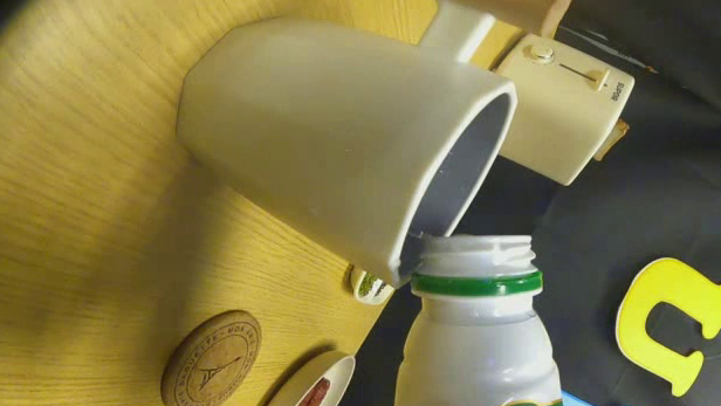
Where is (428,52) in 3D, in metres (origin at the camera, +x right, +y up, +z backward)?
(0.016, 0.050, -0.102)

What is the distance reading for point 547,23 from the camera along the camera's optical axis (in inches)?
3.45

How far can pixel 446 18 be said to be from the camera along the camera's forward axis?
10.2cm

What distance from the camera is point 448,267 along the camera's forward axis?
0.311ft

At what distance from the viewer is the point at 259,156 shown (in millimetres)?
107

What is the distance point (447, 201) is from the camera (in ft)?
0.479

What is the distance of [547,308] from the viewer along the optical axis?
0.627m

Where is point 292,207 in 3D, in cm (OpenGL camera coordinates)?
(-1.9, -0.1, -10.7)

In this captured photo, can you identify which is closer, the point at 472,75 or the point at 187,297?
the point at 472,75

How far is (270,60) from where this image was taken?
10.9 cm

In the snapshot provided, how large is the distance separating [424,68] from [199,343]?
0.184 m

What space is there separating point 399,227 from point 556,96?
14.57 inches

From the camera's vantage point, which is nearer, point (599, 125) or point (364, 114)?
point (364, 114)

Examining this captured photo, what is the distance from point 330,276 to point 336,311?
0.076m

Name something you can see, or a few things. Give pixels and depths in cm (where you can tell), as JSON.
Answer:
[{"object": "white cup", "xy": [342, 138], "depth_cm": 9.4}, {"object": "cream-coloured box", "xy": [564, 108], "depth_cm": 37.1}, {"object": "wooden table", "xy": [79, 192]}, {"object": "round brown coaster", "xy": [212, 363], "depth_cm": 20.0}]

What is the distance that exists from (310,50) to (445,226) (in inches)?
3.53

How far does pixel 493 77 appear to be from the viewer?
9.4cm

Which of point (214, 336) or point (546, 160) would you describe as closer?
point (214, 336)
